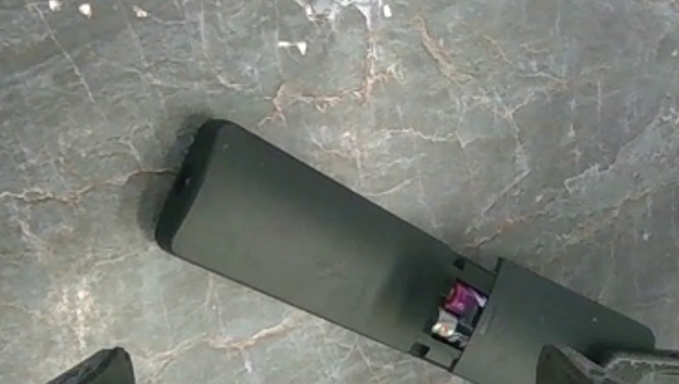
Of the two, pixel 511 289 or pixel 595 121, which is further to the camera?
pixel 595 121

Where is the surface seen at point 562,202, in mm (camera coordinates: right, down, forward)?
(85, 4, 302)

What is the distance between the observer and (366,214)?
0.234 metres

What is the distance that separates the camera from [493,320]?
229mm

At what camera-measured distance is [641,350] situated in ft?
0.795

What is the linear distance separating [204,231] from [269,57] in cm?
5.3

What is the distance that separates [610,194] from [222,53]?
17.8 cm

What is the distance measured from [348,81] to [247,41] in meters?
0.035

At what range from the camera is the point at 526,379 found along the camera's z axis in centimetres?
23.6

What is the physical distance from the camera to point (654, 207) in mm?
336

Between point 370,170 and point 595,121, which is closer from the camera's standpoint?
point 370,170

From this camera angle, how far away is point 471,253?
27.8 cm

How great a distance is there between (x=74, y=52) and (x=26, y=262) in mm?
52

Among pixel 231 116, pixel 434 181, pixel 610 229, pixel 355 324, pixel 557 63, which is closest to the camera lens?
pixel 231 116

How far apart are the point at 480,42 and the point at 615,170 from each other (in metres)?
0.091

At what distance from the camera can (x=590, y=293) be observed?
32.1 cm

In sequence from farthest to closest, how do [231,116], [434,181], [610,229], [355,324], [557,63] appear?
1. [610,229]
2. [557,63]
3. [434,181]
4. [355,324]
5. [231,116]

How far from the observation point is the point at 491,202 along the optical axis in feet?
0.918

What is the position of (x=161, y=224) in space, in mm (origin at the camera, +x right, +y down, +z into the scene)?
(-46, 9, 206)

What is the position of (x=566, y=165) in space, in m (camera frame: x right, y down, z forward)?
(0.085, -0.009, 0.299)

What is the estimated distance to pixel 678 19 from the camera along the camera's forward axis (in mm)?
322

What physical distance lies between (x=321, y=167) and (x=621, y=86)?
13.9 cm
